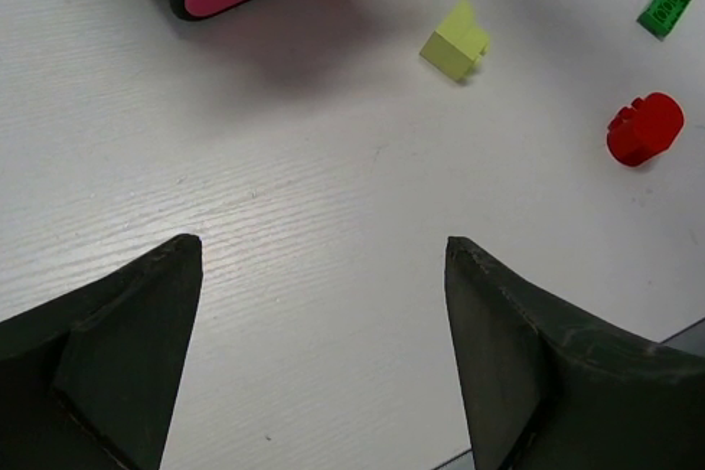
**Question:** If something were placed exactly halfway between the round red lego near (x=646, y=129) and the pale yellow lego near (x=454, y=43), would it appear to the right of the round red lego near (x=646, y=129)?
**Answer:** no

**Question:** Compared with the round red lego near (x=646, y=129), does the pale yellow lego near (x=454, y=43) have more room between it and the photo's bottom edge?
**Answer:** yes

**Question:** If you're looking at the round red lego near (x=646, y=129) in the image and want to look at the pale yellow lego near (x=454, y=43) next, which way do you shift your gaze, right or left?
**Answer:** left

